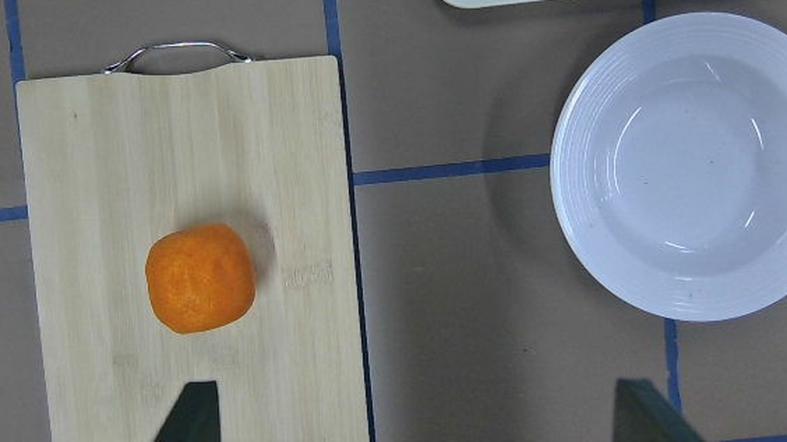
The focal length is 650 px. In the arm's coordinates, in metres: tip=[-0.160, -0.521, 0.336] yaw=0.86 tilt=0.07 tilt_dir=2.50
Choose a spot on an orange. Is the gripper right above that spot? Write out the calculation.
Orange: at (200, 275)
Spot straight below the gripper: (380, 223)
Error right in the picture ≈ -0.120 m
Error up in the picture ≈ -0.026 m
Picture right, in the arm's axes = (cos(yaw), sin(yaw)) = (cos(0.86), sin(0.86)) = (0.652, 0.758)
Picture up, in the arm's axes = (-sin(yaw), cos(yaw)) = (-0.758, 0.652)
Move = error right × picture right + error up × picture up = -0.120 × (0.652, 0.758) + (-0.026) × (-0.758, 0.652) = (-0.059, -0.108) m
Target = tip + move = (-0.160, -0.521) + (-0.059, -0.108) = (-0.219, -0.629) m
Length of the move = √((-0.059)² + (-0.108)²) = 0.123 m
Lined up (within 0.02 m)? 0.123 ≥ 0.02, so no
